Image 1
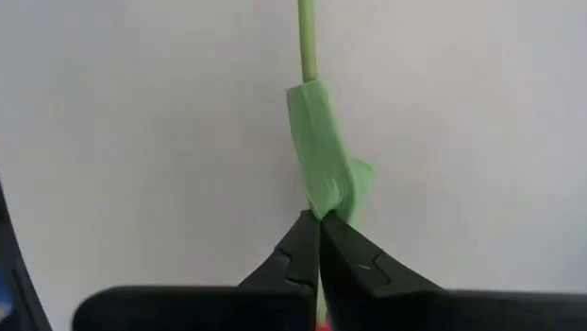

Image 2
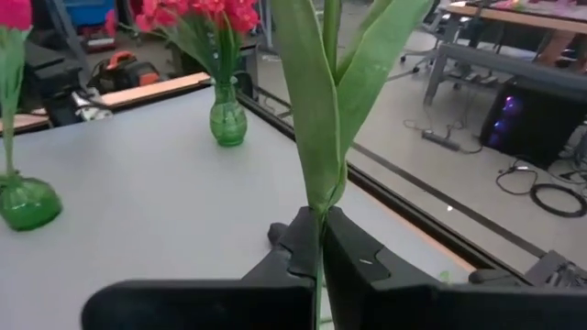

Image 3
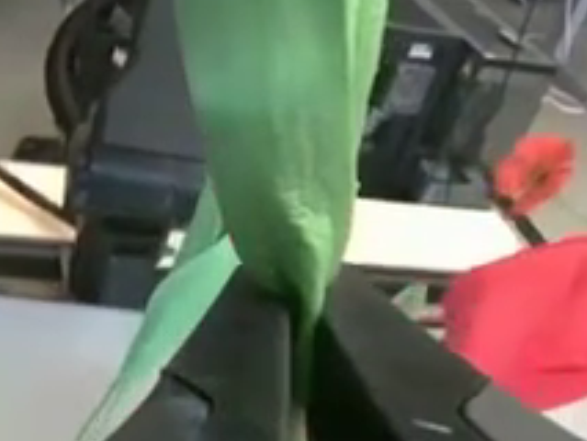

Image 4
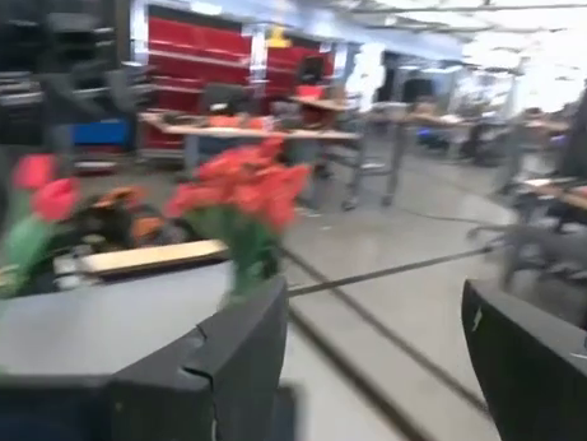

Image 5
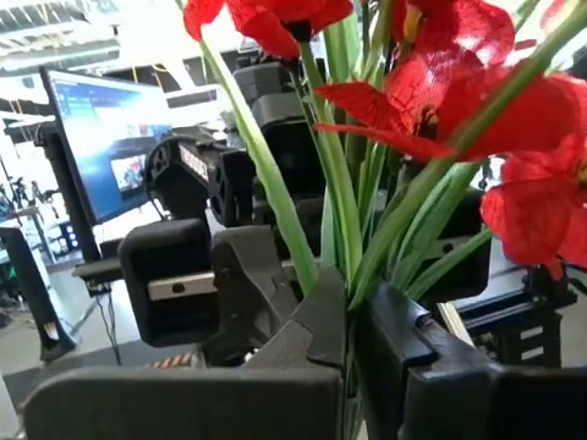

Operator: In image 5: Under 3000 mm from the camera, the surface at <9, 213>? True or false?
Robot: false
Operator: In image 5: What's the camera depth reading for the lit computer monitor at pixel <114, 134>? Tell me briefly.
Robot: Close to 1232 mm.
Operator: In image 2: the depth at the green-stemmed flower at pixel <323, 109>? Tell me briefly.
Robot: Roughly 95 mm from the viewpoint.
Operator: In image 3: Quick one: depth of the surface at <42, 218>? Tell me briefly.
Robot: Roughly 605 mm.
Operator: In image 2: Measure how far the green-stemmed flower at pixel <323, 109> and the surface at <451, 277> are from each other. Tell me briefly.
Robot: ~380 mm
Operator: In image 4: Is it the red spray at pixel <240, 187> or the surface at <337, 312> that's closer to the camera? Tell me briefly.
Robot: That would be the red spray at pixel <240, 187>.
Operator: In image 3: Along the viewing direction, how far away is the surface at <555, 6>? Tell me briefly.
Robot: 3762 mm from the camera.
